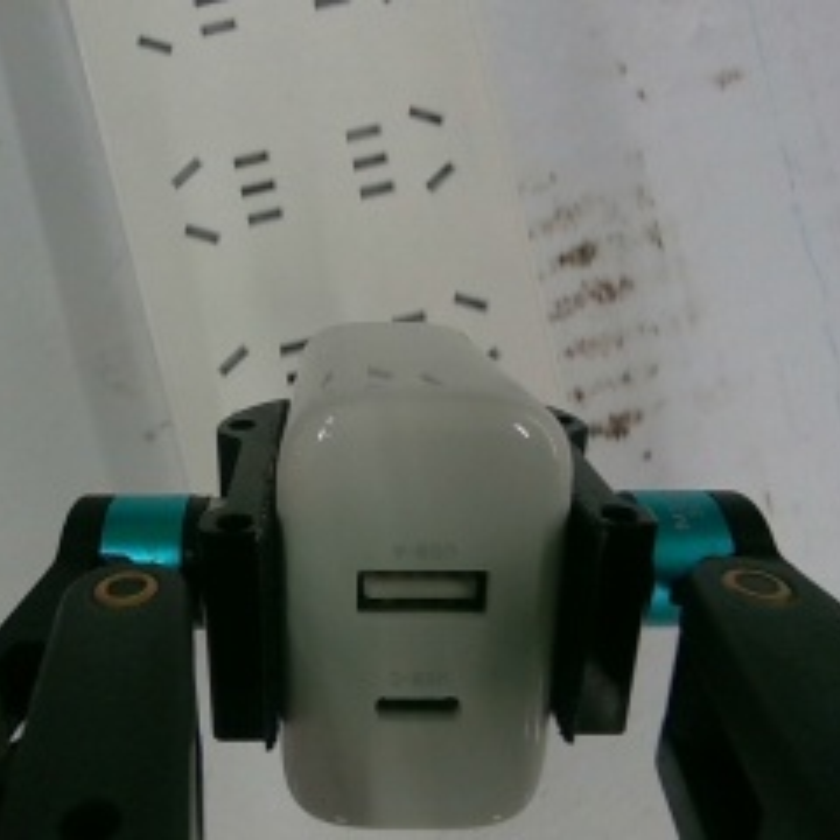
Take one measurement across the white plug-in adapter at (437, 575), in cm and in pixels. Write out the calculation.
Actual size ≈ 2.9 cm
Opposite edges: (288, 575), (558, 575)
Size in the image = 558 - 288 = 270 px
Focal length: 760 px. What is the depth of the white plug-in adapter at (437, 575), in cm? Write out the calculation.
Depth = focal length * actual size / size in the image = 760 * 2.9 / 270 = 8.2 cm
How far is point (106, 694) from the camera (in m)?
0.058
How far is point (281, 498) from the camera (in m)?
0.080
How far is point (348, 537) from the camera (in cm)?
7.9
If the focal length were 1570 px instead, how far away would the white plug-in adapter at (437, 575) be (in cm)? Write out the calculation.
Depth = focal length * actual size / size in the image = 1570 * 2.9 / 270 = 16.9 cm
